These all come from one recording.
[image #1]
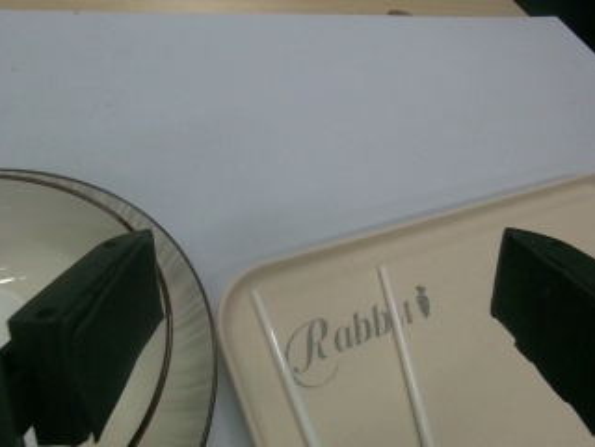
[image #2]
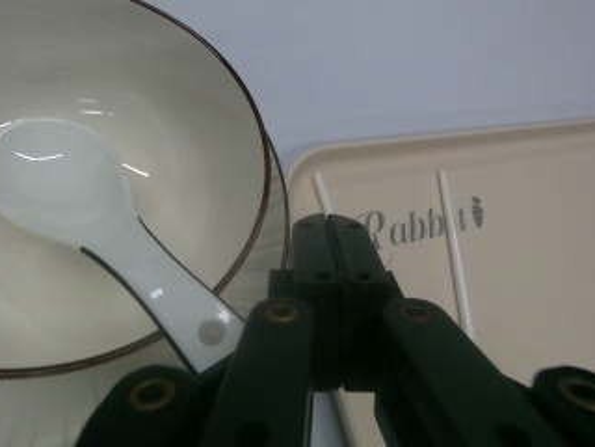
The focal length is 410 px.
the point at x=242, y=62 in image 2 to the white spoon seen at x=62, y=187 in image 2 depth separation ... 9 cm
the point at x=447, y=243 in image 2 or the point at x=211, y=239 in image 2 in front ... The point at x=211, y=239 in image 2
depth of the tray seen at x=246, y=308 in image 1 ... 21 cm
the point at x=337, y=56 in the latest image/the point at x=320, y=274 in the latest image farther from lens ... The point at x=337, y=56 in the latest image
